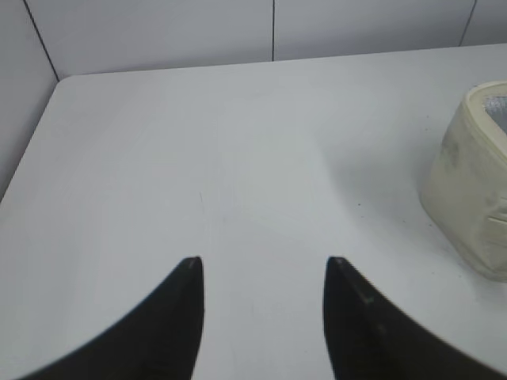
gripper advance to level with the bag at pixel [467, 194] (inches)	9.5
fingertip-to-bag at pixel [467, 194] lateral offset (inches; positive means left)	-7.8
